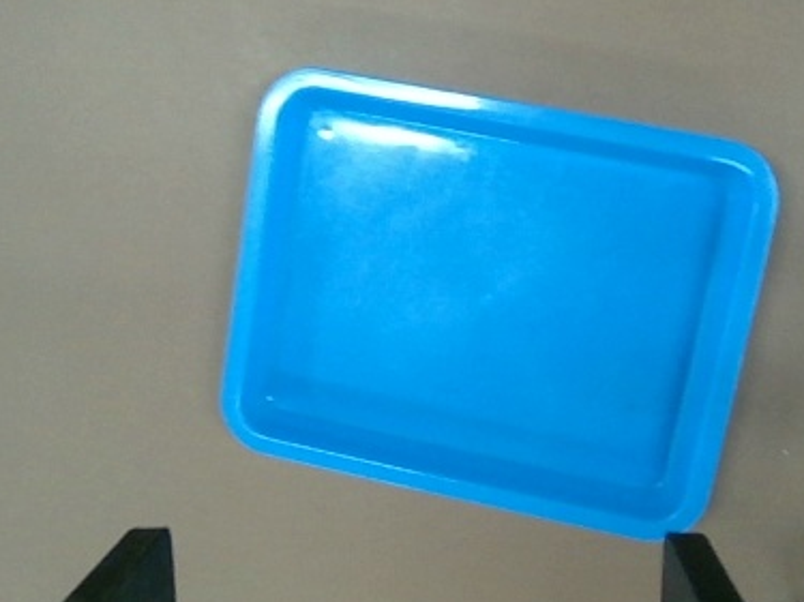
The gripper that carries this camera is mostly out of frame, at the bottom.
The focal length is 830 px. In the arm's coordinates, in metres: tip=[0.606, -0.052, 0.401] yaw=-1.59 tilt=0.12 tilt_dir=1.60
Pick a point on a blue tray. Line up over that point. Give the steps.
Blue tray: pixel (494, 296)
Where the gripper would land: (525, 299)
Offset right in the image ≈ -0.021 m
Offset up in the image ≈ 0.002 m
Image right, in the arm's axes = (cos(yaw), sin(yaw)) = (cos(-1.59), sin(-1.59)) = (-0.019, -1.000)
Image up, in the arm's axes = (-sin(yaw), cos(yaw)) = (1.000, -0.019)
Move = offset right * image right + offset up * image up = -0.021 * (-0.019, -1.000) + 0.002 * (1.000, -0.019) = (0.002, 0.021) m
Target = tip + move = (0.606, -0.052) + (0.002, 0.021) = (0.608, -0.031) m
Length of the move = sqrt(0.002^2 + 0.021^2) = 0.021 m
Lined up to begin with (within 0.02 m)? 0.021 >= 0.02, so no
